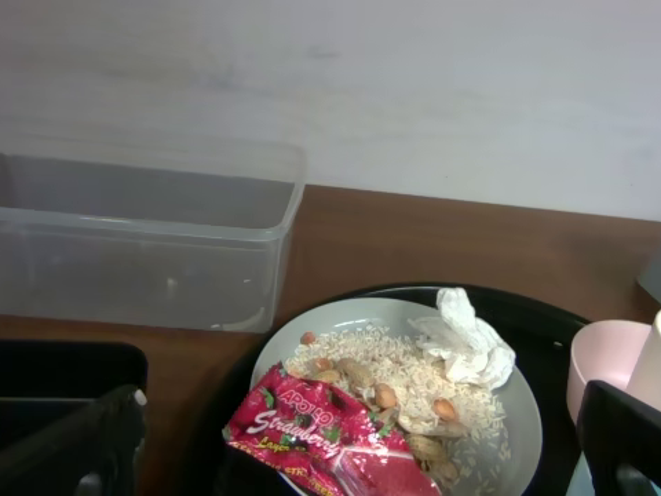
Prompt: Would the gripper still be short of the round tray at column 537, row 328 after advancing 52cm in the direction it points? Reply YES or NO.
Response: NO

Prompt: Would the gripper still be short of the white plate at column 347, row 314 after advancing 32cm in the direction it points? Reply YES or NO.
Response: NO

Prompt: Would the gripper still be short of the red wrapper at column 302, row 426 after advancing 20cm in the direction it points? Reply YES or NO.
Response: NO

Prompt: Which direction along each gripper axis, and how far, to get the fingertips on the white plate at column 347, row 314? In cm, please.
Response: 1.4cm left, 13.3cm down and 22.8cm forward

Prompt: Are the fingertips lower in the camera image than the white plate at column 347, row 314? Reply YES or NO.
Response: YES

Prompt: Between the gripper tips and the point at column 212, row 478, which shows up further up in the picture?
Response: the gripper tips

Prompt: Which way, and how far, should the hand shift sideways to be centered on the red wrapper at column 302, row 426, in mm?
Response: 34mm left

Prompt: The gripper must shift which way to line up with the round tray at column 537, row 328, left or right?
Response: right

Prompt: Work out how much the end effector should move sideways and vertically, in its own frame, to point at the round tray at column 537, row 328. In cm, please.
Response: 15.1cm right and 16.3cm down

